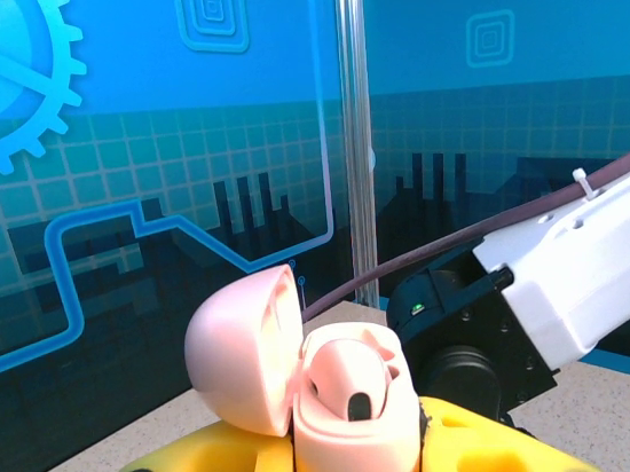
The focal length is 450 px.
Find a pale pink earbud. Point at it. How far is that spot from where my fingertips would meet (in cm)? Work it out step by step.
Where the fingertips would meet: pixel (358, 424), depth ≈ 9.3 cm
Pale pink earbud: pixel (348, 376), depth ≈ 6.8 cm
Forward = object depth − fingertip depth = 6.8 − 9.3 = -2.5 cm
Right of the fingertips ≈ -0.2 cm
Down from the fingertips ≈ -1.6 cm
Distance = √(forward² + right² + down²) = √((-2.5)² + (-0.2)² + (-1.6)²) = 3.0 cm
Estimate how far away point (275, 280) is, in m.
0.080
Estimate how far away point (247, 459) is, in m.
0.069
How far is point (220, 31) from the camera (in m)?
0.636
